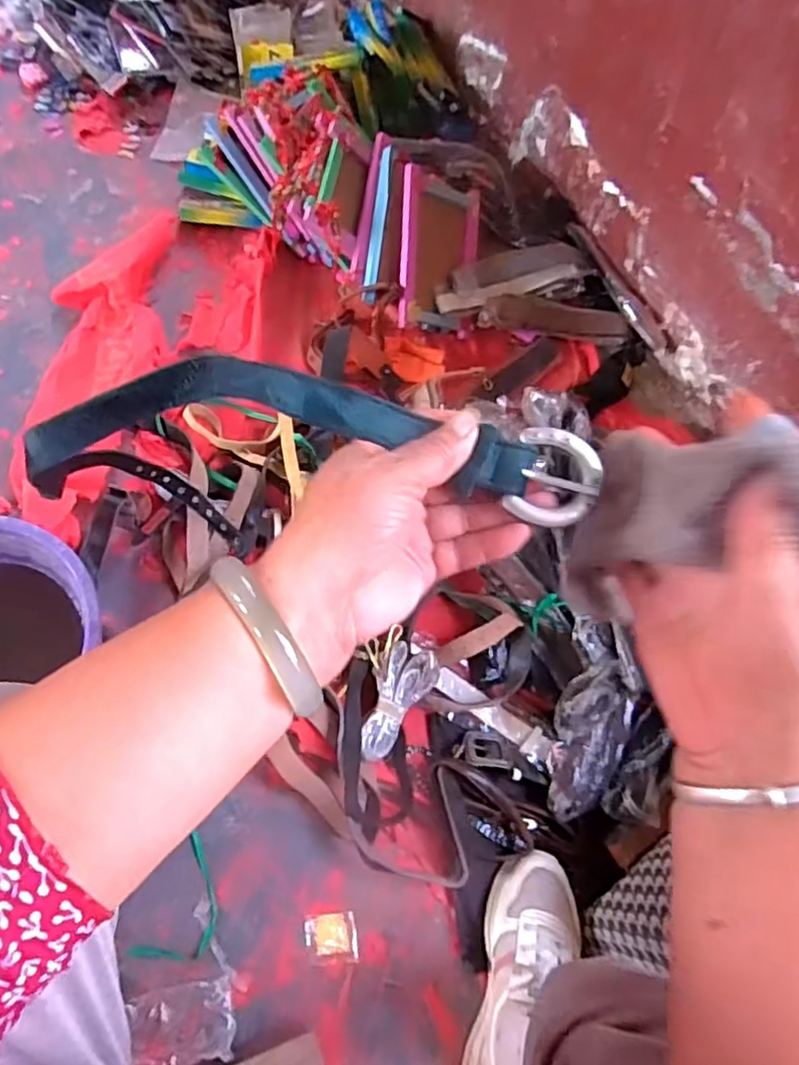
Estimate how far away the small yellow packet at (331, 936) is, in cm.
69.2
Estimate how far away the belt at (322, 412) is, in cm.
33.4
